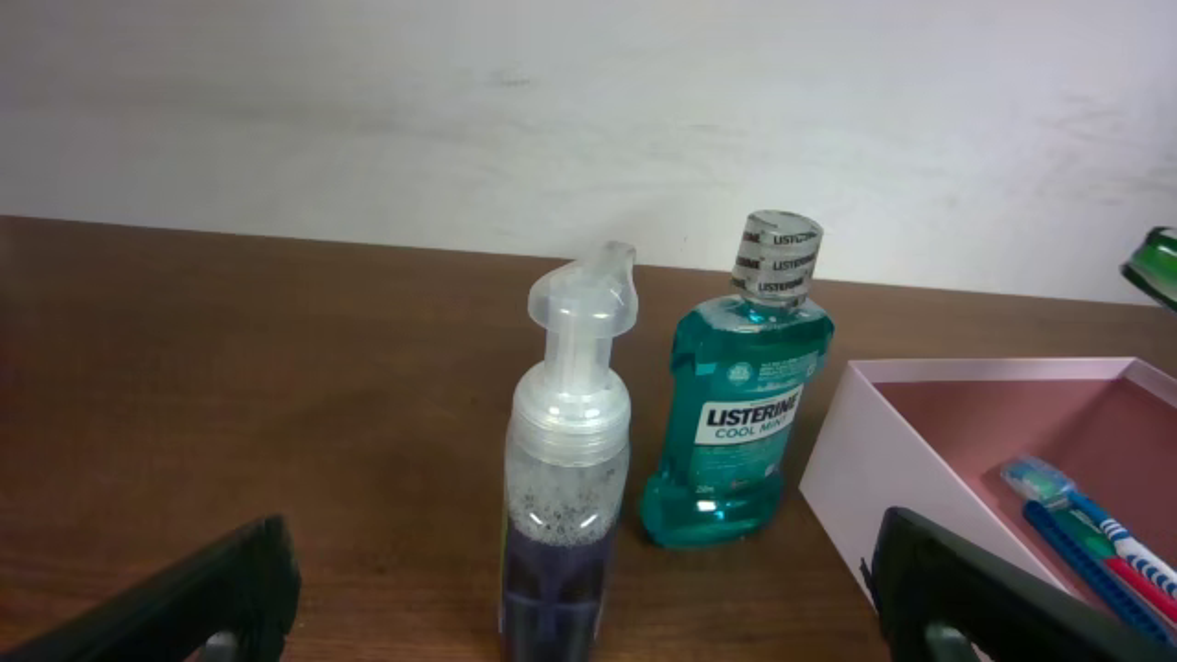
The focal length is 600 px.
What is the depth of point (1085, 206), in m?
0.614
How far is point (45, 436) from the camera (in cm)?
33.7
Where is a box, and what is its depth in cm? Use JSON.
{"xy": [990, 422], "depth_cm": 33.6}
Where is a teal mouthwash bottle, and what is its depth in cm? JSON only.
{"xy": [754, 333], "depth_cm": 24.6}
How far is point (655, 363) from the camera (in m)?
0.468
